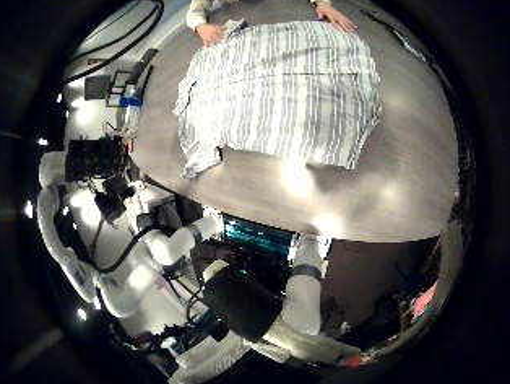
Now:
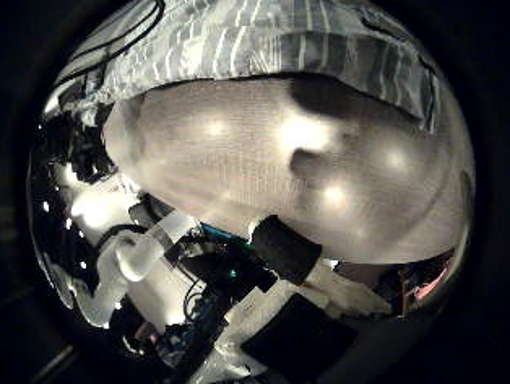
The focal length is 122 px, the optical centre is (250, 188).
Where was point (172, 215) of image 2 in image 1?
[204, 219]
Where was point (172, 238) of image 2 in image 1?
[203, 236]
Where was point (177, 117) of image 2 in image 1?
[246, 157]
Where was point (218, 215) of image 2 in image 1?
[256, 211]
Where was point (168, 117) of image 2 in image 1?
[238, 155]
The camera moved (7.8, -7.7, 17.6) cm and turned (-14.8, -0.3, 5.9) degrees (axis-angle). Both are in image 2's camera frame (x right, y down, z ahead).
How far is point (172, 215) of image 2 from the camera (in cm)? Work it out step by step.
Match in image 1: (204, 219)
Lens distortion: too large to triangulate
Depth by eye ≈ 39.8 cm
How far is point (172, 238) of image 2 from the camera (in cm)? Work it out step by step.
Match in image 1: (203, 236)
Lens distortion: too large to triangulate
Depth by eye ≈ 35.7 cm
